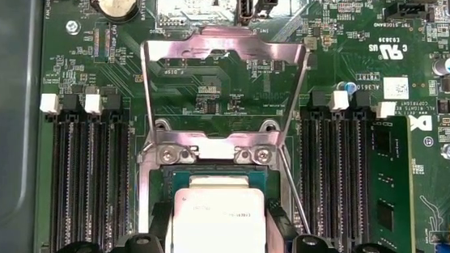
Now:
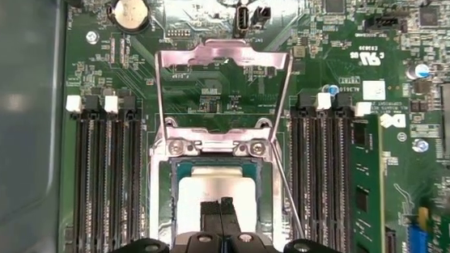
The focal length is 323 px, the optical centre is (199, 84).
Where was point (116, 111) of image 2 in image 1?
[98, 112]
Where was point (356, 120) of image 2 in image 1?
[377, 122]
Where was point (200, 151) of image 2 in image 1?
[196, 158]
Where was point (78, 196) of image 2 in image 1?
[56, 210]
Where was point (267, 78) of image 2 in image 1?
[273, 73]
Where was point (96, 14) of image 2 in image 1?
[78, 1]
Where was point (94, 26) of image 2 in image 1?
[75, 14]
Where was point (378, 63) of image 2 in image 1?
[400, 57]
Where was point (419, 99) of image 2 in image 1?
[448, 98]
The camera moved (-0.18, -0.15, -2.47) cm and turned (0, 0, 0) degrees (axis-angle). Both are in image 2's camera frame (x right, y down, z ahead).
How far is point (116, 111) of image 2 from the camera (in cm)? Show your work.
In image 1: (98, 112)
Lens distortion: small
Without the rotation = (98, 112) rotated by (0, 0, 0) degrees = (98, 112)
Disparity in x = 98 - 116 = -18 px
Pixels from centre = 98 - 199 = -101 px
Depth = (focal length * move right - pixels from centre * move ahead) / disparity = (323 * (-0.18) - (-101) * (-2.47)) / (-18) = (-58.14 - 249.47) / (-18) = -307.61 / (-18) = 17.1 cm
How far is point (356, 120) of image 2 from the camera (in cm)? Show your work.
In image 1: (377, 122)
Lens distortion: small
Without the rotation = (377, 122) rotated by (0, 0, 0) degrees = (377, 122)
Disparity in x = 377 - 356 = 21 px
Pixels from centre = 377 - 199 = 178 px
Depth = (focal length * move right - pixels from centre * move ahead) / disparity = (323 * (-0.18) - 178 * (-2.47)) / 21 = (-58.14 - (-439.66)) / 21 = 381.52 / 21 = 18.2 cm
